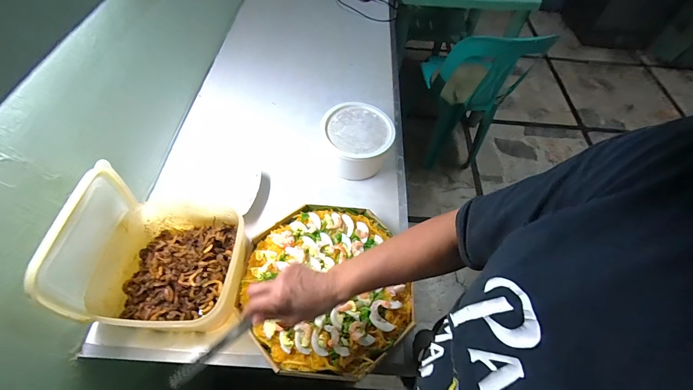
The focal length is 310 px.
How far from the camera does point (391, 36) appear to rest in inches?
43.30

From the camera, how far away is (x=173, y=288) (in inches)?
21.16

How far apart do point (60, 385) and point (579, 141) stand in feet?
7.230

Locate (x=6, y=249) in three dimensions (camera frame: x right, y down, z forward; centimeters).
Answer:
(-43.7, 6.9, 40.2)

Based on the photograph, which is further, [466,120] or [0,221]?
[466,120]

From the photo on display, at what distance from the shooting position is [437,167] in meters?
1.636

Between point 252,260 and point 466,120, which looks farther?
point 466,120

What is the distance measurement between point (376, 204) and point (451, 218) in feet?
0.998

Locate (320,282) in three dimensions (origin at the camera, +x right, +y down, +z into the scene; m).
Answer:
(-0.035, 0.117, 0.420)

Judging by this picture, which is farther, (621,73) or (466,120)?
(621,73)

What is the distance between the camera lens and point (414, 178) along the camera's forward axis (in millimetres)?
1601

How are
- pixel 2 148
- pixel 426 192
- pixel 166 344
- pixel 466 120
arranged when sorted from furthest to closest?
pixel 466 120, pixel 426 192, pixel 166 344, pixel 2 148

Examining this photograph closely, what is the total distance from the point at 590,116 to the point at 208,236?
236.4 cm

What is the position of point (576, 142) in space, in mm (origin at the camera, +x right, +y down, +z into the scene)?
(1274, -290, 1731)

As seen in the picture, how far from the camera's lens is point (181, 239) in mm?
605

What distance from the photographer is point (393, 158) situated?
763 millimetres

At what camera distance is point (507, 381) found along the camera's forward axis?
216 millimetres

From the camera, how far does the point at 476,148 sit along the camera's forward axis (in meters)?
1.703

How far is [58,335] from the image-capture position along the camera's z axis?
1.556 ft

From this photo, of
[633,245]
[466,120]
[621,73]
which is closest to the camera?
[633,245]

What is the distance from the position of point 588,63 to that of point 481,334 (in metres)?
2.596

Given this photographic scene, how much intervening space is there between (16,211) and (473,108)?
55.71 inches

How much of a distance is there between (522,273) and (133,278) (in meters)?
0.616
